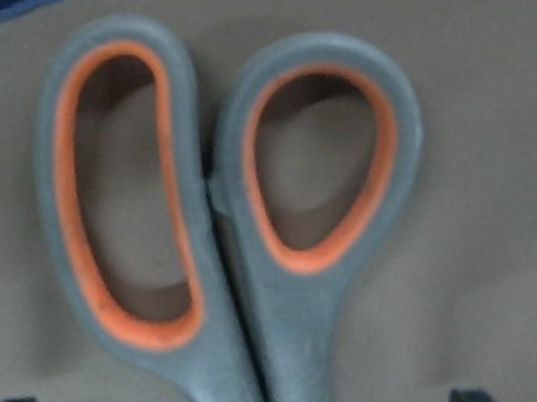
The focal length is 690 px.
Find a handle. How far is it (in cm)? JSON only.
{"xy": [196, 349], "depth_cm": 14.5}
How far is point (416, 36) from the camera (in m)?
0.143
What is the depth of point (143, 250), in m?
0.152
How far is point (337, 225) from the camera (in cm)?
15.0
